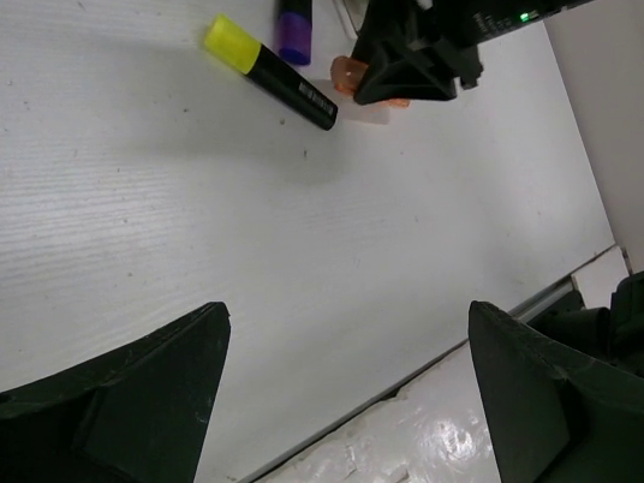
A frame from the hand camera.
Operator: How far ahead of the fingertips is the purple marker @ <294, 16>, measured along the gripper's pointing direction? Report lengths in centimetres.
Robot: 27.2
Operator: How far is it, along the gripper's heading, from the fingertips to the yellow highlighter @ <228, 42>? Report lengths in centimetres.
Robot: 21.3
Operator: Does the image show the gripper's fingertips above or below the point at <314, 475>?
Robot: above
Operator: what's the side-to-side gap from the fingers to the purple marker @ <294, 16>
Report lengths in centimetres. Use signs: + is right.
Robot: -4.3
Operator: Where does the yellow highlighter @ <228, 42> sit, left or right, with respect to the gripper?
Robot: left
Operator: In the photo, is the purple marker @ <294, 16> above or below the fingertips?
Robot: above
